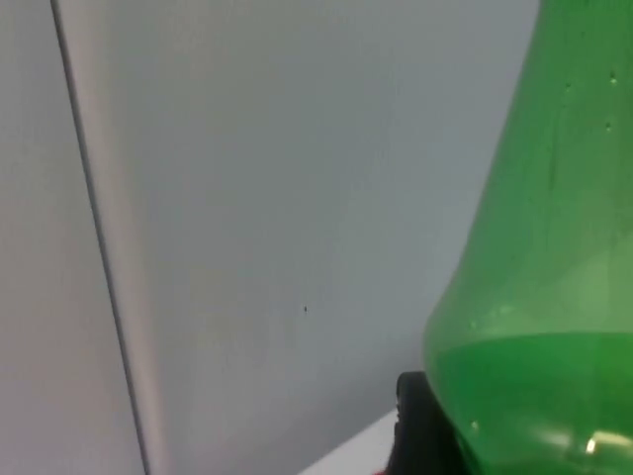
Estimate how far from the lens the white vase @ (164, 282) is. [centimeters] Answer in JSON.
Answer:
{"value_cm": null}
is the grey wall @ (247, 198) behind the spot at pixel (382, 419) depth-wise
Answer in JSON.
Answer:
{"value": false}
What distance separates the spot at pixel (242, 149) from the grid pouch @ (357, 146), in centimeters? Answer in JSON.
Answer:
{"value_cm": null}
